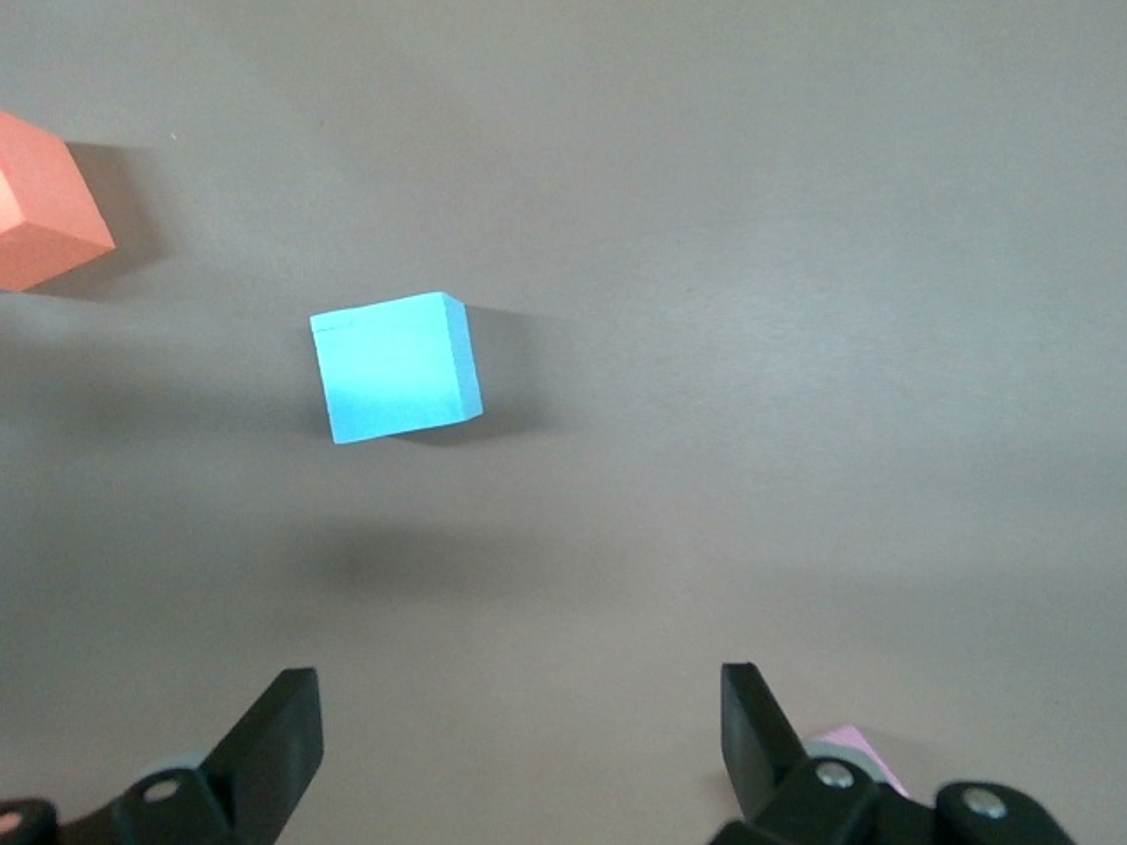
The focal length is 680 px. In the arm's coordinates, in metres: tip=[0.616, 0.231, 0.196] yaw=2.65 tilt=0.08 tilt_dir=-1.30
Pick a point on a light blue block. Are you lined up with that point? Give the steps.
Light blue block: at (393, 360)
Spot straight below the gripper: (565, 515)
Gap right in the image ≈ -0.071 m
Gap up in the image ≈ 0.082 m
Image right, in the arm's axes = (cos(yaw), sin(yaw)) = (cos(2.65), sin(2.65)) = (-0.882, 0.472)
Image up, in the arm's axes = (-sin(yaw), cos(yaw)) = (-0.472, -0.882)
Move = gap right × image right + gap up × image up = -0.071 × (-0.882, 0.472) + 0.082 × (-0.472, -0.882) = (0.024, -0.106) m
New position = tip + move = (0.616, 0.231) + (0.024, -0.106) = (0.640, 0.125) m
Length of the move = √(0.024² + (-0.106)²) = 0.109 m
Lined up (within 0.02 m)? 0.109 ≥ 0.02, so no
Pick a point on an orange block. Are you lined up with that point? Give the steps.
Orange block: at (53, 227)
Spot straight below the gripper: (565, 515)
Gap right in the image ≈ -0.235 m
Gap up in the image ≈ 0.147 m
Image right, in the arm's axes = (cos(yaw), sin(yaw)) = (cos(2.65), sin(2.65)) = (-0.882, 0.472)
Image up, in the arm's axes = (-sin(yaw), cos(yaw)) = (-0.472, -0.882)
Move = gap right × image right + gap up × image up = -0.235 × (-0.882, 0.472) + 0.147 × (-0.472, -0.882) = (0.138, -0.241) m
New position = tip + move = (0.616, 0.231) + (0.138, -0.241) = (0.754, -0.010) m
Length of the move = √(0.138² + (-0.241)²) = 0.278 m
Lined up (within 0.02 m)? 0.278 ≥ 0.02, so no
